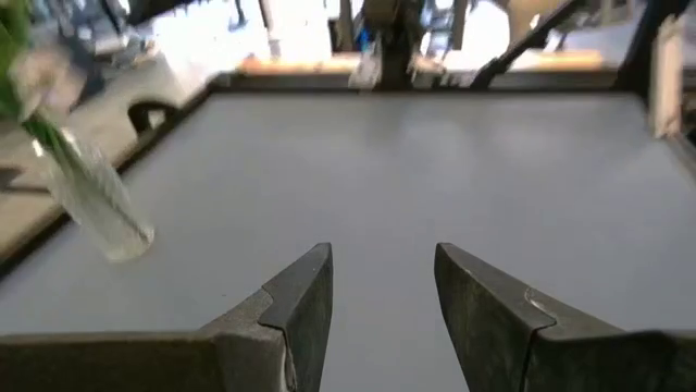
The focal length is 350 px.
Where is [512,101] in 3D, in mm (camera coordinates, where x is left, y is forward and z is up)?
(-260, 566, 158)

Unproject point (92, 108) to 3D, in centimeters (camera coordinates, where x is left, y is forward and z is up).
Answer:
(212.5, 286.4, 74.8)

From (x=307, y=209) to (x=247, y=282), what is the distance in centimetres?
11.3

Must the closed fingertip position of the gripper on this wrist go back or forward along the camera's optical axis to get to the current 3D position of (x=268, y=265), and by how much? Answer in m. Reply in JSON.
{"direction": "forward", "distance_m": 0.255}

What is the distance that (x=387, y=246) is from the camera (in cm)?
36.5

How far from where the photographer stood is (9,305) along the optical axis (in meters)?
0.358

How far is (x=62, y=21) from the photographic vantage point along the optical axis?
117.82 inches

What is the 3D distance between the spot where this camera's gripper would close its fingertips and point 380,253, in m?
0.253

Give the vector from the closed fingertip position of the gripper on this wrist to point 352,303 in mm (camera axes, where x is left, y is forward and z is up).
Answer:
(9, 210, -75)

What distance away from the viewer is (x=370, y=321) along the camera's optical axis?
0.997 feet

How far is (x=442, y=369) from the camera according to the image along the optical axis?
26.7 cm

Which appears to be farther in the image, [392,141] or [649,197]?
[392,141]

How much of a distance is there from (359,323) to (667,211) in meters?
0.336

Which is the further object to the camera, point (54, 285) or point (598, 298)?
point (54, 285)

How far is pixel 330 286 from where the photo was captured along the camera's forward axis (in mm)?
95

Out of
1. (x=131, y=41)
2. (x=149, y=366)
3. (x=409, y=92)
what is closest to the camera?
(x=149, y=366)

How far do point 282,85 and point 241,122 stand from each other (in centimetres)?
12.4

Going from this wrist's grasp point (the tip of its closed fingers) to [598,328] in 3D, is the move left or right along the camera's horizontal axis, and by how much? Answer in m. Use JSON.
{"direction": "right", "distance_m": 0.032}

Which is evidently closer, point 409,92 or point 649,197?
point 649,197

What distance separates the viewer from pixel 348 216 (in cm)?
40.5

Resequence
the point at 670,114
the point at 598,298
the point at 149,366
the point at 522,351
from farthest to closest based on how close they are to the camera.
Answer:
the point at 670,114 → the point at 598,298 → the point at 522,351 → the point at 149,366

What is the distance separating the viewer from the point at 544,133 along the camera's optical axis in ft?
1.604

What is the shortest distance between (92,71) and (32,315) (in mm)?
3619

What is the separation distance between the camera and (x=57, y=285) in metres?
0.372

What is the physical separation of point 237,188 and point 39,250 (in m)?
0.238

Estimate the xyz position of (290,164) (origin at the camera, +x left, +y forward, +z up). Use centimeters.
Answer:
(8.5, 49.7, 4.9)
